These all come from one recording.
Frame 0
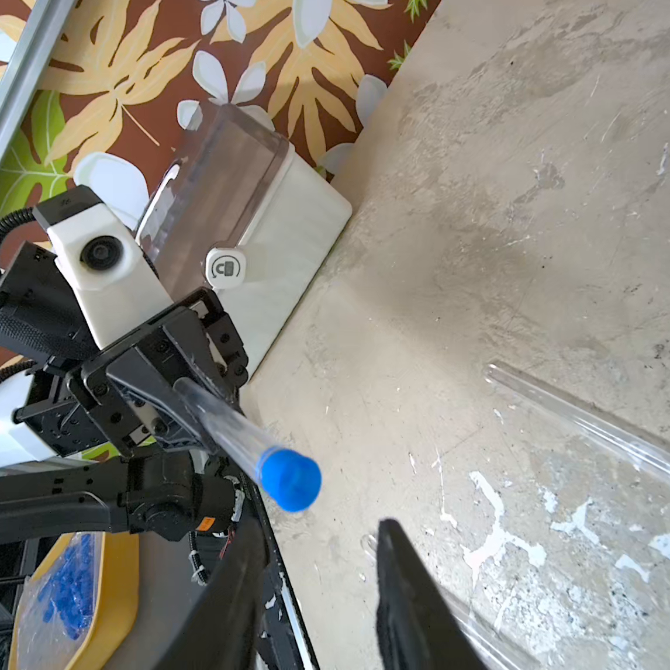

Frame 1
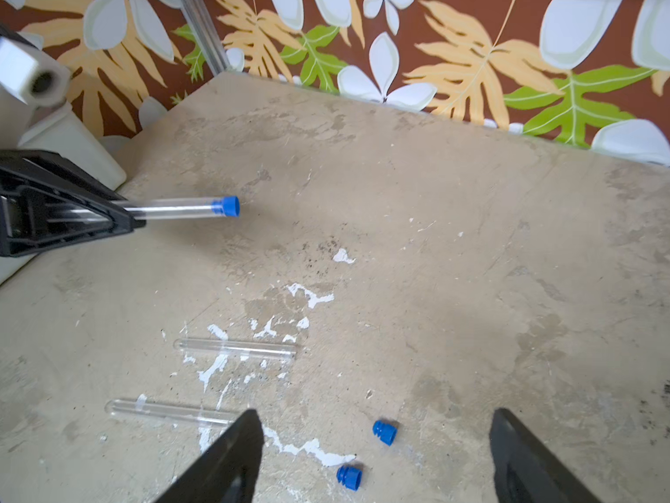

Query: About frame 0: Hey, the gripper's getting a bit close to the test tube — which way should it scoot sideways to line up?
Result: right
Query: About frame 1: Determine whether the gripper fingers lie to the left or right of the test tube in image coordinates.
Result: right
